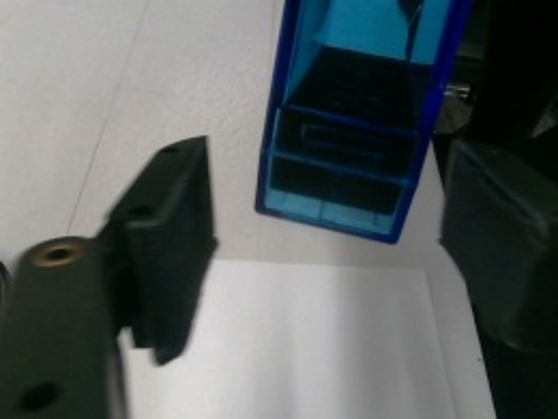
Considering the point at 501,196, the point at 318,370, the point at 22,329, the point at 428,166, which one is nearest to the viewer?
the point at 22,329

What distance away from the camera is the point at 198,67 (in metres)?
0.306

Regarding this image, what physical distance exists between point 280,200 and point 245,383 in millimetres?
109

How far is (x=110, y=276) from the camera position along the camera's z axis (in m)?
0.079

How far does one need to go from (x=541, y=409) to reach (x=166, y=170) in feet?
0.688

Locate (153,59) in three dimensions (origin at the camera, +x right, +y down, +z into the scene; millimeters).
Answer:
(-81, -97, 304)

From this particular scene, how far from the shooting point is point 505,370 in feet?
0.728

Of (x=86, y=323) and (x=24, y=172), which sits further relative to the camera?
(x=24, y=172)

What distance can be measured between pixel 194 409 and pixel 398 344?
9.5cm

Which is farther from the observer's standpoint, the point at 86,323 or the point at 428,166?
the point at 428,166

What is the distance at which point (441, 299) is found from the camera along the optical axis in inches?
9.03

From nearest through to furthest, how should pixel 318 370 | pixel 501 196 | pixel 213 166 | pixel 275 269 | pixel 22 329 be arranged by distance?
pixel 22 329, pixel 501 196, pixel 318 370, pixel 275 269, pixel 213 166

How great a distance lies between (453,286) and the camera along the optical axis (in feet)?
0.772

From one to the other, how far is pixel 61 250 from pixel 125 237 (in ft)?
0.036

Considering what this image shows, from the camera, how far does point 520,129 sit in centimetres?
42.3

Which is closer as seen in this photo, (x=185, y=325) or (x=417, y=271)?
(x=185, y=325)

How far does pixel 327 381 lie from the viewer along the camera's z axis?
198 mm

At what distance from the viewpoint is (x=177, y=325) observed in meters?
0.088

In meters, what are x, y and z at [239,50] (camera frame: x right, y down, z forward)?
(-0.027, -0.109, 0.323)

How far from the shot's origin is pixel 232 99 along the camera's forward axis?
0.292 metres

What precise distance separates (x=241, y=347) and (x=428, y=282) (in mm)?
101

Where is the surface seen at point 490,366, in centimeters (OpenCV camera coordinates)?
(10.4, 7.7, 22.2)

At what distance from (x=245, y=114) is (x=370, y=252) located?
114 millimetres
